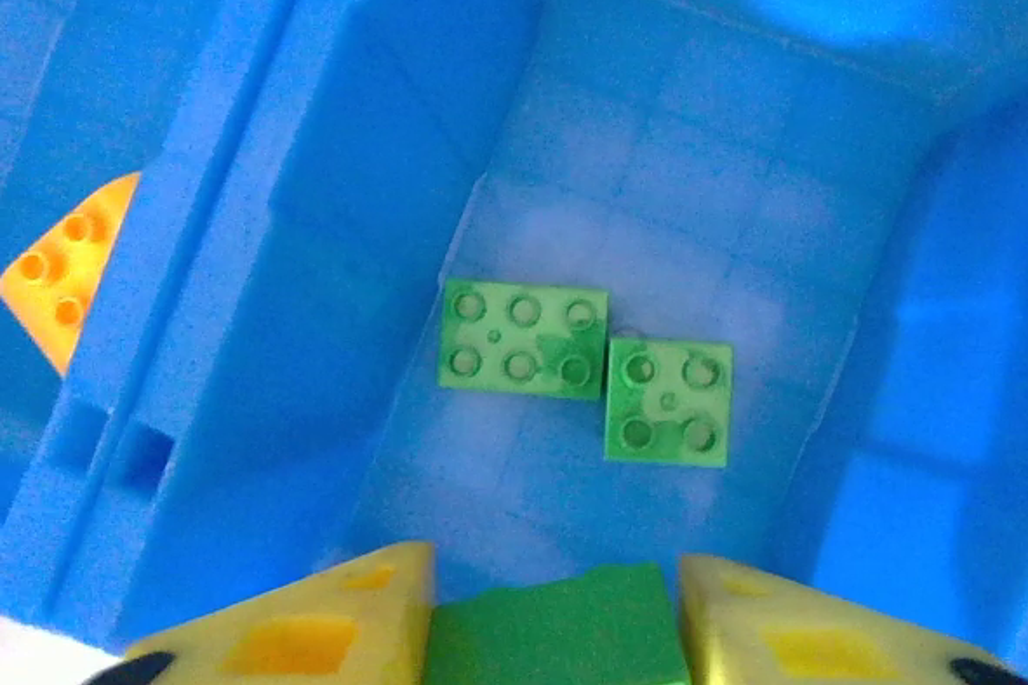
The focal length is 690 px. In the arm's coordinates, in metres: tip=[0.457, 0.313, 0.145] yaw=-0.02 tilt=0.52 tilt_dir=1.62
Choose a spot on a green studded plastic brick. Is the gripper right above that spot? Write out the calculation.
Green studded plastic brick: pixel (566, 666)
Spot straight below the gripper: (563, 581)
Gap right in the image ≈ 0.001 m
Gap up in the image ≈ -0.003 m
Image right, in the arm's axes = (cos(yaw), sin(yaw)) = (cos(-0.02), sin(-0.02)) = (1.000, -0.020)
Image up, in the arm's axes = (-sin(yaw), cos(yaw)) = (0.020, 1.000)
Move = gap right * image right + gap up * image up = 0.001 * (1.000, -0.020) + (-0.003) * (0.020, 1.000) = (0.001, -0.003) m
New position = tip + move = (0.457, 0.313) + (0.001, -0.003) = (0.458, 0.310) m
Distance to move = sqrt(0.001^2 + (-0.003)^2) = 0.003 m
Lined up (within 0.02 m)? 0.003 < 0.02, so yes
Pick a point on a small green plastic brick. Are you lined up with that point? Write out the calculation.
Small green plastic brick: pixel (512, 338)
Spot straight below the gripper: (563, 581)
Gap right in the image ≈ -0.019 m
Gap up in the image ≈ 0.039 m
Image right, in the arm's axes = (cos(yaw), sin(yaw)) = (cos(-0.02), sin(-0.02)) = (1.000, -0.020)
Image up, in the arm's axes = (-sin(yaw), cos(yaw)) = (0.020, 1.000)
Move = gap right * image right + gap up * image up = -0.019 * (1.000, -0.020) + 0.039 * (0.020, 1.000) = (-0.018, 0.039) m
New position = tip + move = (0.457, 0.313) + (-0.018, 0.039) = (0.439, 0.352) m
Distance to move = sqrt((-0.018)^2 + 0.039^2) = 0.043 m
Lined up (within 0.02 m)? 0.043 >= 0.02, so no
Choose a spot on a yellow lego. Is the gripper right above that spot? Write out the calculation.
Yellow lego: pixel (47, 285)
Spot straight below the gripper: (563, 581)
Gap right in the image ≈ -0.144 m
Gap up in the image ≈ 0.052 m
Image right, in the arm's axes = (cos(yaw), sin(yaw)) = (cos(-0.02), sin(-0.02)) = (1.000, -0.020)
Image up, in the arm's axes = (-sin(yaw), cos(yaw)) = (0.020, 1.000)
Move = gap right * image right + gap up * image up = -0.144 * (1.000, -0.020) + 0.052 * (0.020, 1.000) = (-0.143, 0.055) m
New position = tip + move = (0.457, 0.313) + (-0.143, 0.055) = (0.314, 0.368) m
Distance to move = sqrt((-0.143)^2 + 0.055^2) = 0.153 m
Lined up (within 0.02 m)? 0.153 >= 0.02, so no
